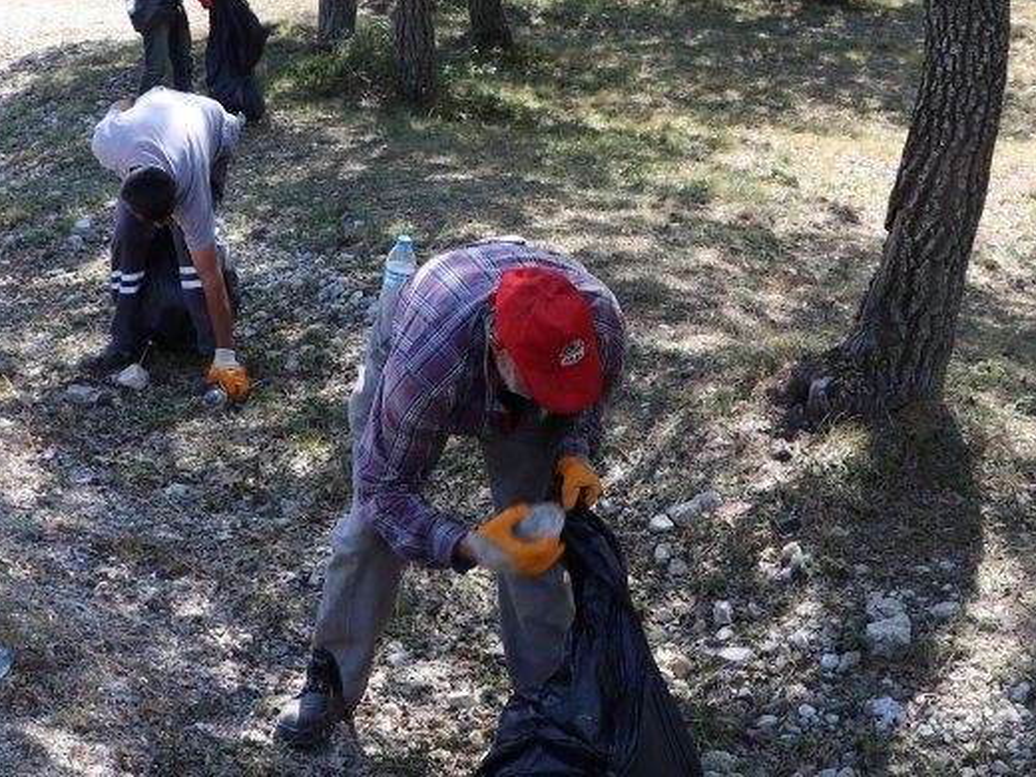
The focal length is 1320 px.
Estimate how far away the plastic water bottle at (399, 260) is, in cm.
396.5
